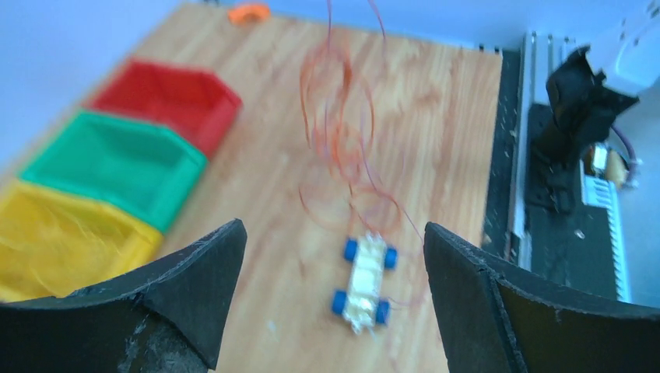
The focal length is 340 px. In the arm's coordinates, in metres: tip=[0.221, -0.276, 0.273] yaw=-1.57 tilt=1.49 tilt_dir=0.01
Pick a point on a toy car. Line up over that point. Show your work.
Toy car: at (358, 305)
Going straight down, the gripper lands at: (349, 341)
Offset right in the image ≈ 0.010 m
Offset up in the image ≈ 0.033 m
Image right, in the arm's axes = (cos(yaw), sin(yaw)) = (cos(-1.57), sin(-1.57)) = (0.001, -1.000)
Image up, in the arm's axes = (-sin(yaw), cos(yaw)) = (1.000, 0.001)
Move = offset right × image right + offset up × image up = 0.010 × (0.001, -1.000) + 0.033 × (1.000, 0.001) = (0.033, -0.010) m
Goal = tip + move = (0.221, -0.276) + (0.033, -0.010) = (0.254, -0.286) m
Distance to move = √(0.033² + (-0.010)²) = 0.034 m
Lined up already (within 0.02 m)? 0.034 ≥ 0.02, so no
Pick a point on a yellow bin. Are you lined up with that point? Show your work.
Yellow bin: at (74, 242)
Going straight down, the gripper lands at: (349, 341)
Offset right in the image ≈ -0.357 m
Offset up in the image ≈ 0.114 m
Image right, in the arm's axes = (cos(yaw), sin(yaw)) = (cos(-1.57), sin(-1.57)) = (0.001, -1.000)
Image up, in the arm's axes = (-sin(yaw), cos(yaw)) = (1.000, 0.001)
Move = offset right × image right + offset up × image up = -0.357 × (0.001, -1.000) + 0.114 × (1.000, 0.001) = (0.114, 0.357) m
Goal = tip + move = (0.221, -0.276) + (0.114, 0.357) = (0.335, 0.081) m
Distance to move = √(0.114² + 0.357²) = 0.375 m
Lined up (within 0.02 m)? 0.375 ≥ 0.02, so no
